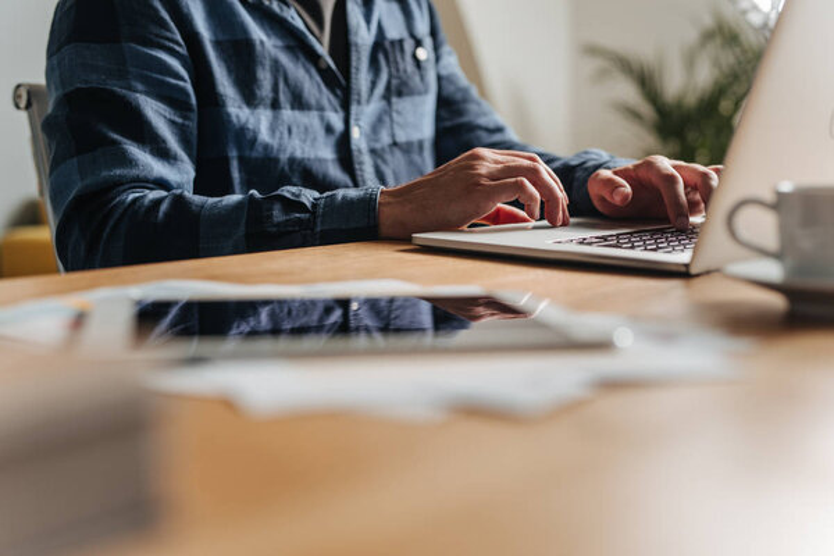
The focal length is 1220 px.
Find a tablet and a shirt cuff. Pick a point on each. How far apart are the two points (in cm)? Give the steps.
Tablet: pixel (353, 324), depth ≈ 66.4 cm
Shirt cuff: pixel (348, 216), depth ≈ 103.3 cm
Gap across the image ≈ 8.1 cm
Depth gap = 103.3 - 66.4 = 36.9 cm
Straight-line distance = sqrt(gap across the image^2 + depth gap^2) = sqrt(8.1^2 + 36.9^2) = 37.8 cm
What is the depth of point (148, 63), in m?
1.159
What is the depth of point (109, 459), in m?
0.485
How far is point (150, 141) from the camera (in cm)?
113.8
